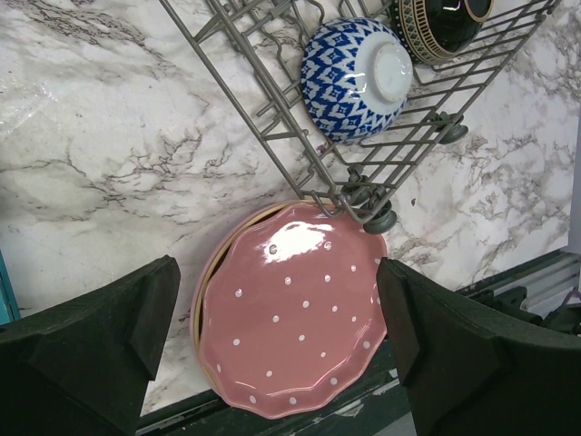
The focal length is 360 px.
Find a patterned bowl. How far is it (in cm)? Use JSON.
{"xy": [358, 73], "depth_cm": 29.6}
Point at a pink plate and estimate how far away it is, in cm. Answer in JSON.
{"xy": [293, 331], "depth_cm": 32.6}
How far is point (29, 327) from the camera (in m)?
0.077
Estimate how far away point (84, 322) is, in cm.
8.4
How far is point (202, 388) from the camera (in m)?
0.320
